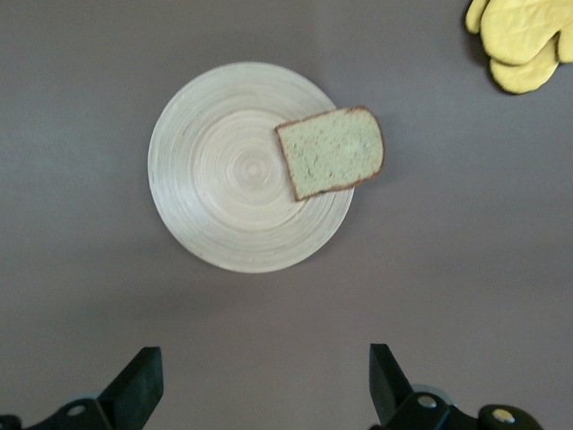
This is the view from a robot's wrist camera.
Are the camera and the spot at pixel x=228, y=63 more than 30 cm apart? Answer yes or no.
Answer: Yes
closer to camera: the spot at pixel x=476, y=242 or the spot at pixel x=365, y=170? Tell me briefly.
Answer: The spot at pixel x=365, y=170, it seems.
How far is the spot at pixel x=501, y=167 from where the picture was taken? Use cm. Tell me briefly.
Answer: Estimated at 55.3 cm.
